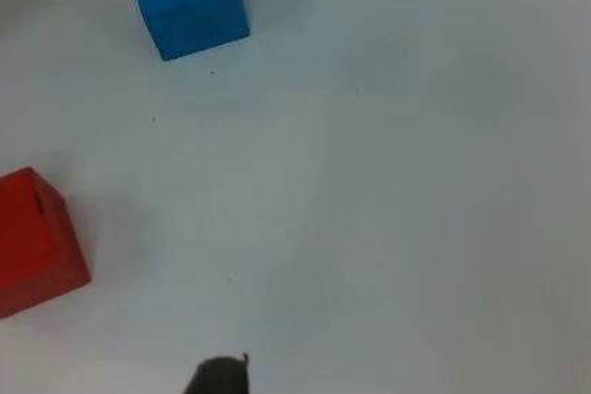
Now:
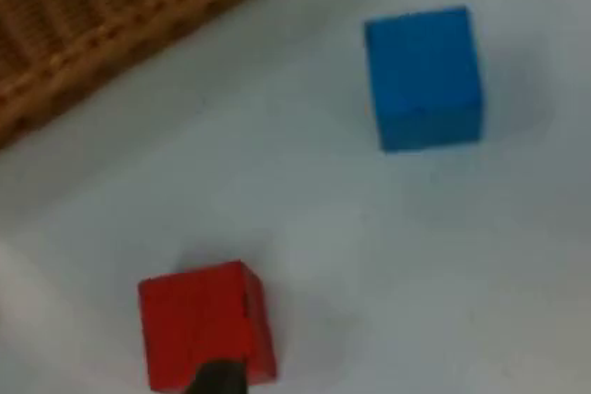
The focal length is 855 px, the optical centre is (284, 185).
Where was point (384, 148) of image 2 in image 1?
[162, 57]
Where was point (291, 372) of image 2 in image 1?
[102, 271]
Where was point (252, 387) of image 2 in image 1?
[68, 296]
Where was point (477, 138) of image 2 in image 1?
[246, 34]
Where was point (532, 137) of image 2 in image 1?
[295, 27]
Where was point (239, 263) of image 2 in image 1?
[29, 170]
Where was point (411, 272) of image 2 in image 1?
[204, 163]
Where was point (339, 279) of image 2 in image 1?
[138, 182]
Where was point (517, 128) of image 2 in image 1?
[281, 22]
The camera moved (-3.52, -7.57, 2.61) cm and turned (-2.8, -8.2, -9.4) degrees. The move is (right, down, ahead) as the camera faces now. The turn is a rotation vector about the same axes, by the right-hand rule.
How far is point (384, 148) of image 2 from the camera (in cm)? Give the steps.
In image 1: (162, 57)
Lens distortion: small
Without the rotation = (162, 57) rotated by (2.8, 8.2, 9.4) degrees = (310, 7)
Shift in y = 7 − 148 = -141 px
Pixels from centre = 7 − 185 = -178 px
Depth = (focal length × move down − pixels from centre × move ahead) ÷ shift = (855 × (-7.57) − (-178) × 2.61) ÷ (-141) = (-6472.35 − (-464.58)) ÷ (-141) = -6007.77 ÷ (-141) = 42.6 cm
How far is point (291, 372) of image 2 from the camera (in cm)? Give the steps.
In image 1: (102, 271)
Lens distortion: small
Without the rotation = (102, 271) rotated by (2.8, 8.2, 9.4) degrees = (219, 208)
Shift in y = 208 − 372 = -164 px
Pixels from centre = 208 − 185 = 23 px
Depth = (focal length × move down − pixels from centre × move ahead) ÷ shift = (855 × (-7.57) − 23 × 2.61) ÷ (-164) = (-6472.35 − 60.03) ÷ (-164) = -6532.38 ÷ (-164) = 39.8 cm
